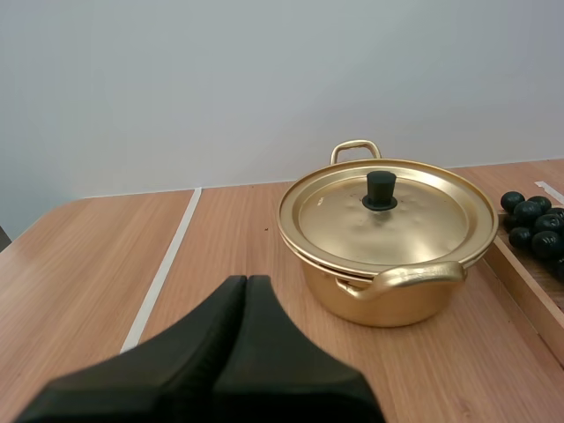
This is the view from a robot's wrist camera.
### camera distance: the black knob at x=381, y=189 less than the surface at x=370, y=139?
Yes

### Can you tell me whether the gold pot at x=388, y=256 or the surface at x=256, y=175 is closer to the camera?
The gold pot at x=388, y=256, it seems.

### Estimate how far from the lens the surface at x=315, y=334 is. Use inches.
Depth: 10.5 in.

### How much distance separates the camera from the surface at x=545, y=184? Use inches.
That's 16.8 in.

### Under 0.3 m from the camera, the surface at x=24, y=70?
No

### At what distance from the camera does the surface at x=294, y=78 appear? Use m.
The surface at x=294, y=78 sits about 0.423 m away.

